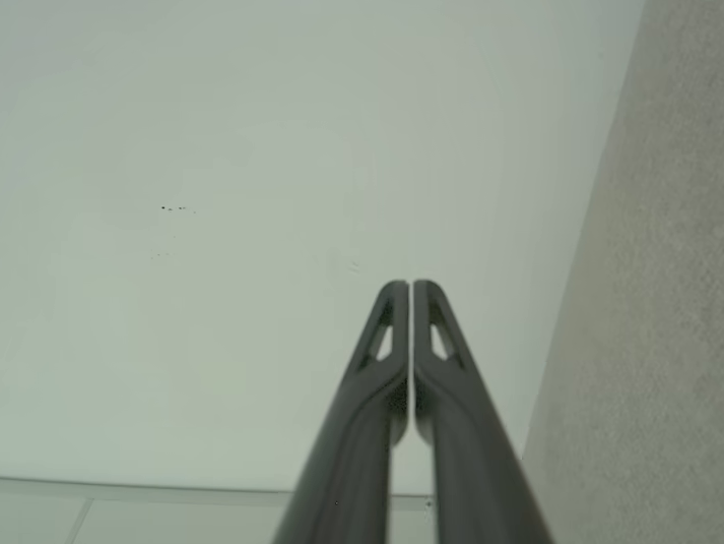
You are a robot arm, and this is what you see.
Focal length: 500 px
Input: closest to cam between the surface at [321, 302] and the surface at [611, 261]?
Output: The surface at [611, 261]
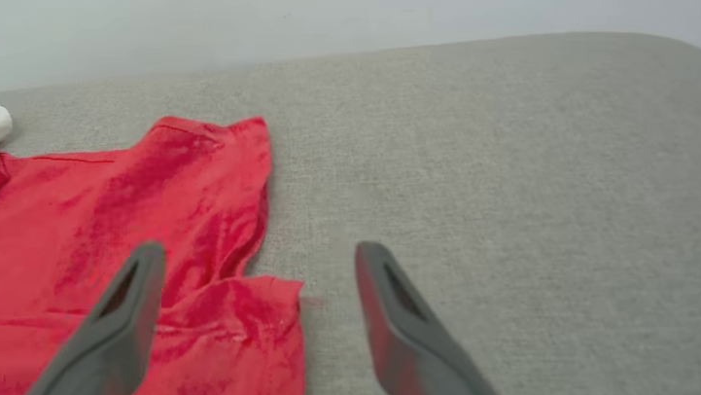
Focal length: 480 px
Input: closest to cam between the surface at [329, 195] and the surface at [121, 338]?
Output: The surface at [121, 338]
